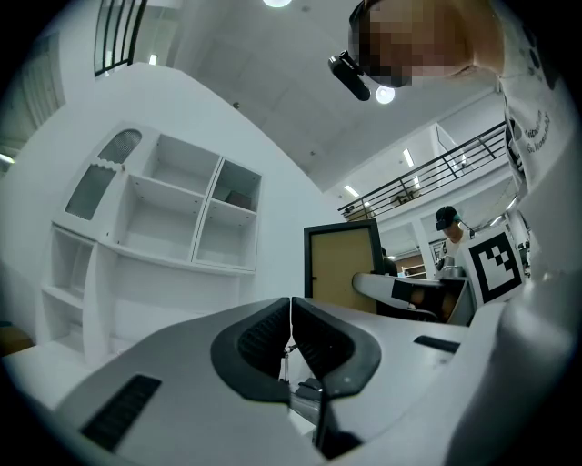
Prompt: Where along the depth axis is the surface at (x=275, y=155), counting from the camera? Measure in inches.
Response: 65.5 inches

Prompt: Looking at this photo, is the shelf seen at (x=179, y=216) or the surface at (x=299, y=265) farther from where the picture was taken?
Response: the surface at (x=299, y=265)

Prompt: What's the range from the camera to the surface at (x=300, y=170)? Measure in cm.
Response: 192.1 centimetres

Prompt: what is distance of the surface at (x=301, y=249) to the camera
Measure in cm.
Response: 134.2 centimetres

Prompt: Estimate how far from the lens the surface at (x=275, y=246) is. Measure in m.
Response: 1.164 metres

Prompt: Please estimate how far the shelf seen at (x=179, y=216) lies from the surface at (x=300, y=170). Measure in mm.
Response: 1670 millimetres

